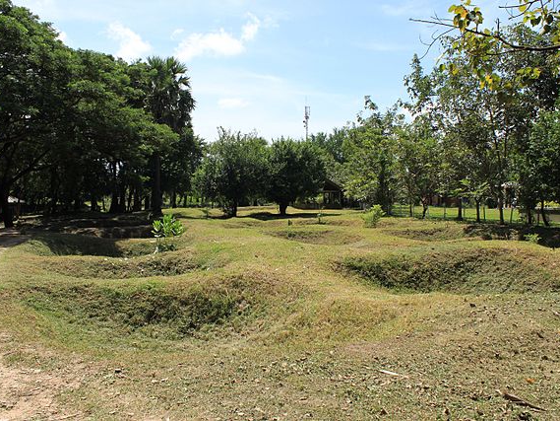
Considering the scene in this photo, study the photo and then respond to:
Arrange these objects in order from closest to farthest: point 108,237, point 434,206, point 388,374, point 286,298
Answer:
point 388,374, point 286,298, point 108,237, point 434,206

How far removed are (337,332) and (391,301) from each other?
1.78 m

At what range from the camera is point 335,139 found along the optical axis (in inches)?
3126

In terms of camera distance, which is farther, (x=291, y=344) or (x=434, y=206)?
(x=434, y=206)

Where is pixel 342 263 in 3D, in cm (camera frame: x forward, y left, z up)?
(1167, -173, -146)

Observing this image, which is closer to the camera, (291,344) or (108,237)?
(291,344)

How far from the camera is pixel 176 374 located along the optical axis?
5159 mm

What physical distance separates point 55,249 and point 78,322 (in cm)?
744

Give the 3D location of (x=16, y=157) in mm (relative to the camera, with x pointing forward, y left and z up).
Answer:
(25259, 15491, 3123)

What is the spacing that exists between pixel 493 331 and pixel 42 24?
79.0 ft

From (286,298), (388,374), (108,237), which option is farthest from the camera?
(108,237)

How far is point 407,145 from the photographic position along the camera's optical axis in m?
31.2

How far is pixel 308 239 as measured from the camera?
19.7 meters

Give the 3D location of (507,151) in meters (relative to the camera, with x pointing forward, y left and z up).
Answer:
(24.51, -13.23, 3.44)

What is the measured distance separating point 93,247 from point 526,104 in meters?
22.9

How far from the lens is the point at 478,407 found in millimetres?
3887

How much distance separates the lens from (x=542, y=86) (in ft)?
75.9

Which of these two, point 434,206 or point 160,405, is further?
point 434,206

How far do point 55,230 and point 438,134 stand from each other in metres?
23.9

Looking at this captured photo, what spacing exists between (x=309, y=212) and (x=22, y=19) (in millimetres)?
29164

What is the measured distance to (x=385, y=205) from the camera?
1329 inches

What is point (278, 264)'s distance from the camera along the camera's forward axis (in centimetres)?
1105

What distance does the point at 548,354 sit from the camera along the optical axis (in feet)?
17.2
